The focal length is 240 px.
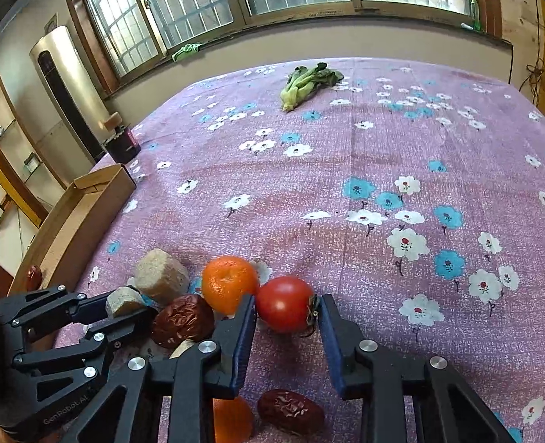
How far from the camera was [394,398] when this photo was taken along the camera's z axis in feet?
0.153

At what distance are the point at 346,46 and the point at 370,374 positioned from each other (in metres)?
1.241

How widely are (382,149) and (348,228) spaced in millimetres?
103

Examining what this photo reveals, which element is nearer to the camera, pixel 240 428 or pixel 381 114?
pixel 240 428

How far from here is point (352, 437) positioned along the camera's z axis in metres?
0.075

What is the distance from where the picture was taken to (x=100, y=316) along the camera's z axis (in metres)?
0.132

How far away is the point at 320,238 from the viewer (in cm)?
15.3

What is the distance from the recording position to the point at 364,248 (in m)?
0.140

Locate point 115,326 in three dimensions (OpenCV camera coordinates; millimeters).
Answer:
(-99, 62, 115)

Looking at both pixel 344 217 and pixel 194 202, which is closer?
pixel 344 217

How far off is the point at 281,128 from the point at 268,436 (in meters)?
0.288

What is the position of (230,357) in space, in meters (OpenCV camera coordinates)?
(-0.015, 0.045, 0.070)

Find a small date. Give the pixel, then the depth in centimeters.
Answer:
(291, 407), 8.3 centimeters

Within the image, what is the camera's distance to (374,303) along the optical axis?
0.117m

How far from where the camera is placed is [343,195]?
6.90 inches

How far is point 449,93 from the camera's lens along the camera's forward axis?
0.867 feet

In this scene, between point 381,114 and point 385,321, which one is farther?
point 381,114

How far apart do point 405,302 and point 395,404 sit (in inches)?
3.14

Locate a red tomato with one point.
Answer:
[284,303]
